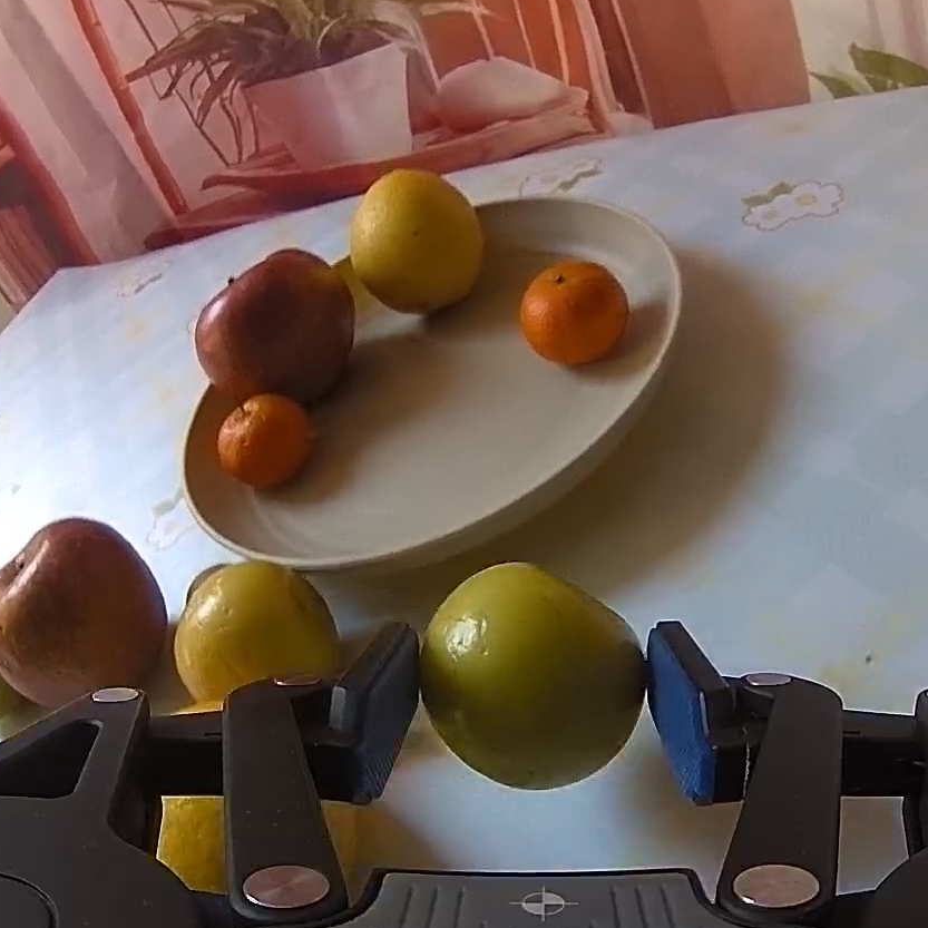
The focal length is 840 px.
If the photo is trimmed a little at a time from the bottom, which of the lemon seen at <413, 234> or the green fruit seen at <530, 667> gets cut off first?
[1] the lemon
[2] the green fruit
Answer:
2
With focus locked on the green fruit seen at <530, 667>, does the lemon sit in front of the focus or behind the focus?
[1] in front of the focus
[2] behind the focus
Answer:
2
Trimming the image upward from its lower edge, which of the green fruit seen at <530, 667> or the lemon is the last to be trimmed off?
[1] the green fruit
[2] the lemon
Answer:
2
